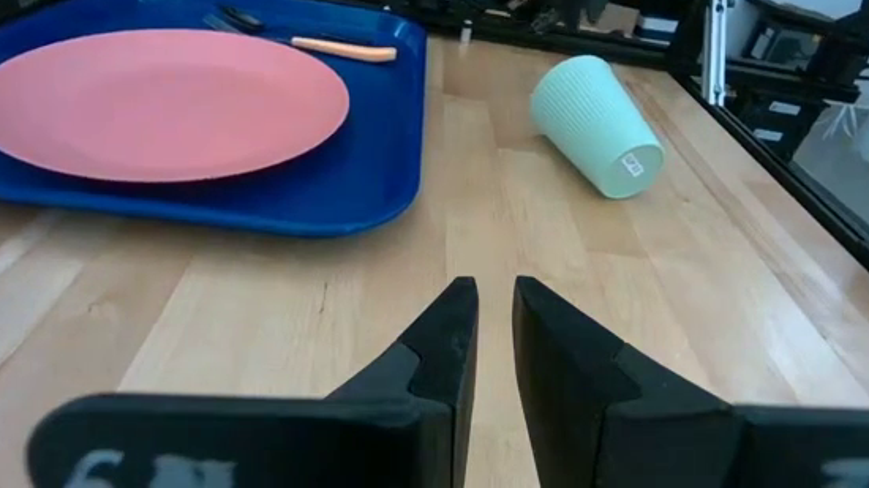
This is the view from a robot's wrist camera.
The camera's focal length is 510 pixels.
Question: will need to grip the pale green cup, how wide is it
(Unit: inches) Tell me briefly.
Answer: 2.6 in, roughly.

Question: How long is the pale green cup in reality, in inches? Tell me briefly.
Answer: Maybe 4.9 in.

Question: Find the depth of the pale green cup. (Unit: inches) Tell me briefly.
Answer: Estimated at 16.0 in.

